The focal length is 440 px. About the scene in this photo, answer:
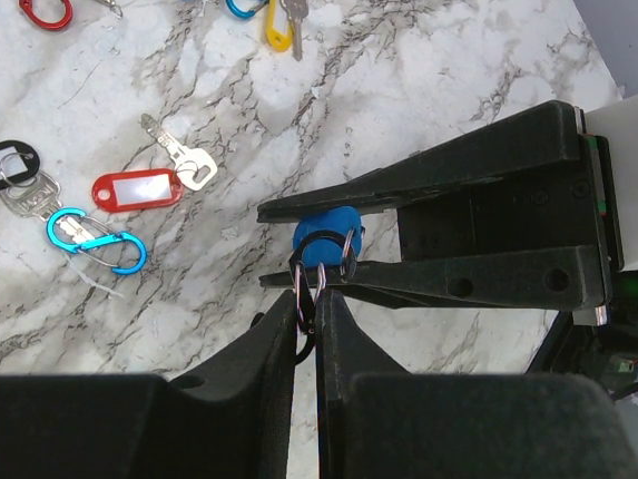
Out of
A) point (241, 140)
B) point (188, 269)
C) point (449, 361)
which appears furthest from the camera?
point (449, 361)

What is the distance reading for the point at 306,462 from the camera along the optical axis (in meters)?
0.28

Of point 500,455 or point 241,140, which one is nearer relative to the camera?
point 500,455

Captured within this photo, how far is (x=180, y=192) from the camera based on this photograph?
0.859 feet

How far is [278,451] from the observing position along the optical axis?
0.309 ft

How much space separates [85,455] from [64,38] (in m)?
0.28

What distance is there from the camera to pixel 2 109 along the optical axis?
8.93 inches

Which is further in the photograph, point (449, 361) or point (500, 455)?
point (449, 361)

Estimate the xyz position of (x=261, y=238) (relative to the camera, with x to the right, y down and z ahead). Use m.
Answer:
(-0.037, 0.000, 0.286)

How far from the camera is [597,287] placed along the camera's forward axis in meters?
0.14

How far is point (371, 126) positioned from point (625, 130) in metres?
0.21

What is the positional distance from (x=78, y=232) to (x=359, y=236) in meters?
0.16

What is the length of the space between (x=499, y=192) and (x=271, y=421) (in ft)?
0.45

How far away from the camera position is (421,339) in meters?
0.34

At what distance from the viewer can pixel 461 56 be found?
0.40 m

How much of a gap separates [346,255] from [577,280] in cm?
7.9

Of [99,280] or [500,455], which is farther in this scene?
[99,280]

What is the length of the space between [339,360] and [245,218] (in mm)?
208

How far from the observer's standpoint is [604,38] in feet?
1.73

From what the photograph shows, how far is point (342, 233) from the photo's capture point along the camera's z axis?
169mm

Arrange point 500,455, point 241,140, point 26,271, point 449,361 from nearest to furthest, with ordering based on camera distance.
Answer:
point 500,455 < point 26,271 < point 241,140 < point 449,361

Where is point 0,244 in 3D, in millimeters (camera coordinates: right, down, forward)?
(-159, 3, 220)

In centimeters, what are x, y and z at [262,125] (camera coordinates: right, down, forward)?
(-3.8, -7.6, 29.5)
